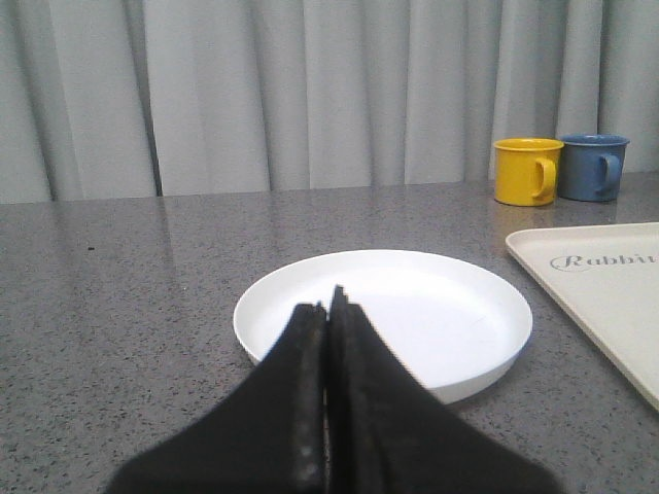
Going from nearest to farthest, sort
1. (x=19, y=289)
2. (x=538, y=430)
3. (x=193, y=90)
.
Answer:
1. (x=538, y=430)
2. (x=19, y=289)
3. (x=193, y=90)

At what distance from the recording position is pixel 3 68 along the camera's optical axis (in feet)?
2.176

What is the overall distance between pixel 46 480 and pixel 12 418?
2.40 inches

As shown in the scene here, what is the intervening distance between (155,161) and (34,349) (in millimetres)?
435

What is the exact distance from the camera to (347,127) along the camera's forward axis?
69.5 centimetres

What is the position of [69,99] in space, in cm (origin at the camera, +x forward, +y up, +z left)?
(67.6, 16.6, 34.6)

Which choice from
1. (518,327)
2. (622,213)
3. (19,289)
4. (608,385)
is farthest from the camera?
(622,213)

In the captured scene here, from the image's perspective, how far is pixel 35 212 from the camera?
678mm

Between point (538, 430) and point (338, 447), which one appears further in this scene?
point (538, 430)

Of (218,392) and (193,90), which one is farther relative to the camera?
(193,90)

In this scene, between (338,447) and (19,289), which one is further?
(19,289)

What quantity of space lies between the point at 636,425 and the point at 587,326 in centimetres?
7.8

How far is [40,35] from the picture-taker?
0.669 meters

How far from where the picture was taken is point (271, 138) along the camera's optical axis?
71.4 cm

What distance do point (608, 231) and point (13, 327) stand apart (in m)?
0.494

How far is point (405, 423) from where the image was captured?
70mm

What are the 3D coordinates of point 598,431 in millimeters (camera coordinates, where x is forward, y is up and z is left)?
(236, -96, -124)

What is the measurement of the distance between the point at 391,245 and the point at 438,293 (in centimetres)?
12.2

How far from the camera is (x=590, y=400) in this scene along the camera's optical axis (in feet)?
0.844

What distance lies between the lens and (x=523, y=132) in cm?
69.6

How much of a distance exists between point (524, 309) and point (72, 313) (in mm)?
323

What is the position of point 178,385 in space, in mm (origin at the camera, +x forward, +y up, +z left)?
(288, -91, 86)

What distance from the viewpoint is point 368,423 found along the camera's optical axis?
71mm
